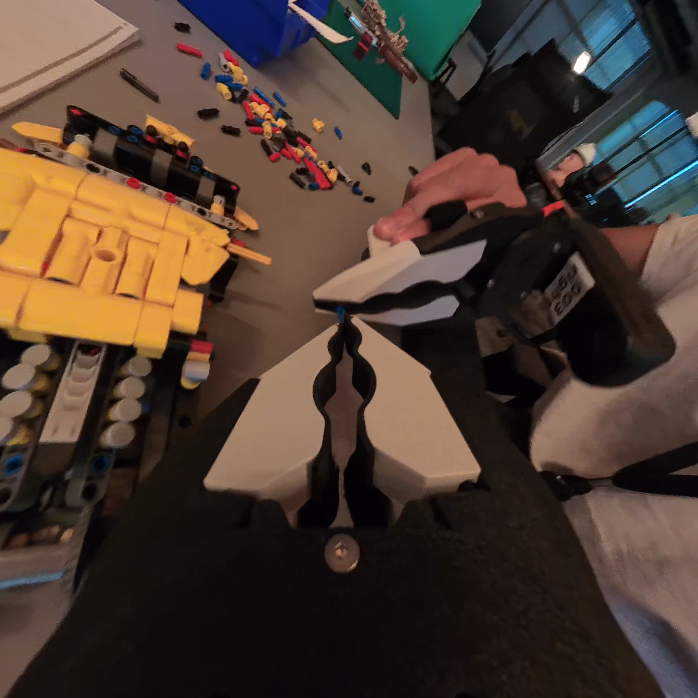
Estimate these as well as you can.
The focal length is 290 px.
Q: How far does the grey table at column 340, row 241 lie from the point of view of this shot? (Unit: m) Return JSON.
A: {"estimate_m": 0.283}
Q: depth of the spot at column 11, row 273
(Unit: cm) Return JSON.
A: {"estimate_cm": 7.5}
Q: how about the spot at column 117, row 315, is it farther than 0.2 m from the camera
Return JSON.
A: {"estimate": false}
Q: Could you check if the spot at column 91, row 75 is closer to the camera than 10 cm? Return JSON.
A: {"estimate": false}
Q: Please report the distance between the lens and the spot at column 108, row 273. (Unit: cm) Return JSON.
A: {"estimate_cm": 8.9}
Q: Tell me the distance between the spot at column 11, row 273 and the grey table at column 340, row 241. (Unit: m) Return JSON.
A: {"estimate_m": 0.237}
